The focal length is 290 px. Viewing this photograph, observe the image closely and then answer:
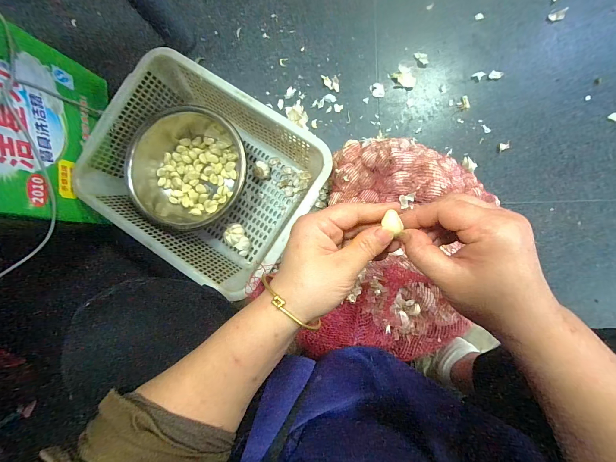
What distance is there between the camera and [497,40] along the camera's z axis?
0.675 meters

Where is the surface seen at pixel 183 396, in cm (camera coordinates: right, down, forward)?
(-9.7, 12.9, 22.5)

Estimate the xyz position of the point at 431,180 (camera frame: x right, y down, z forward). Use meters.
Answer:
(0.226, -0.093, 0.530)

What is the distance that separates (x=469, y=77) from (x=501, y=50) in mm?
96

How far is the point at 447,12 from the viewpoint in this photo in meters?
0.689

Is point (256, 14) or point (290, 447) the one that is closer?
point (290, 447)

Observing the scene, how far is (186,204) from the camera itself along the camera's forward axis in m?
0.724

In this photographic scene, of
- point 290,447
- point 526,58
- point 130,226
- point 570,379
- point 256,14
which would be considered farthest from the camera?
point 256,14

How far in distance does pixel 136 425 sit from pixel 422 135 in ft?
2.373

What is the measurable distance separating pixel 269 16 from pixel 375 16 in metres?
0.263

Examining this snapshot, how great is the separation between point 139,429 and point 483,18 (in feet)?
3.153

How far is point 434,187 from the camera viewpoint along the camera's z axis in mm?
529

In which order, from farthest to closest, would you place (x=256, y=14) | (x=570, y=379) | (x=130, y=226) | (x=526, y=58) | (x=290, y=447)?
(x=256, y=14)
(x=526, y=58)
(x=130, y=226)
(x=290, y=447)
(x=570, y=379)

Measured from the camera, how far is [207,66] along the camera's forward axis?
2.414ft

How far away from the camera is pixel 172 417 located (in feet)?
0.716

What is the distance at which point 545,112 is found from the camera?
0.662 m

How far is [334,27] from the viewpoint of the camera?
2.338 feet

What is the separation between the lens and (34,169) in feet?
1.844

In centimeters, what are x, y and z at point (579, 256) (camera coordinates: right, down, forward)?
(59.9, 5.7, 63.8)

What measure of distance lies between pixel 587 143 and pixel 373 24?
1.840 feet

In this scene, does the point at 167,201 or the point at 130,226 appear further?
the point at 167,201

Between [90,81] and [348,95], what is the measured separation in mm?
630

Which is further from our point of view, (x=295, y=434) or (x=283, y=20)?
(x=283, y=20)
